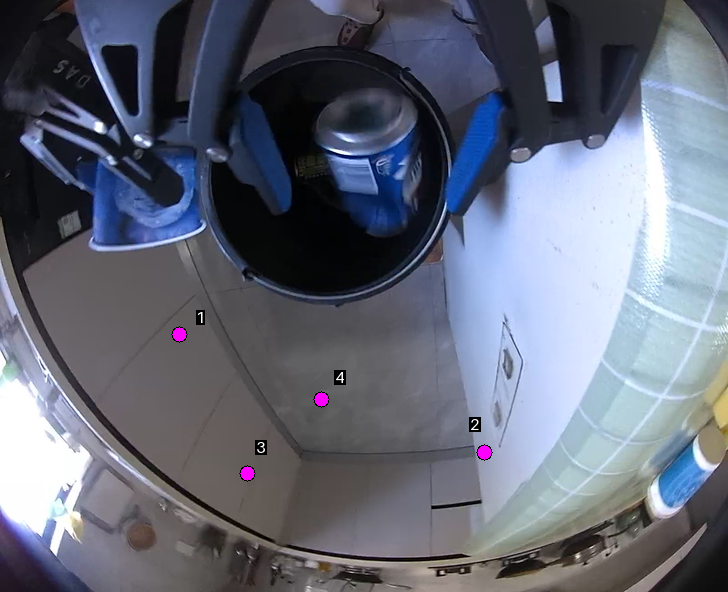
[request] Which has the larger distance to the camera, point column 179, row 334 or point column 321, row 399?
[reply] point column 321, row 399
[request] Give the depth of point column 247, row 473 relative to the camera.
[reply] ~1001 millimeters
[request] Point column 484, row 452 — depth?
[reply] ~432 millimeters
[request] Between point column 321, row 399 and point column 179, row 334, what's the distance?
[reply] ~775 millimeters
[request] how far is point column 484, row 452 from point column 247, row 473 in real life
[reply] ~1162 millimeters
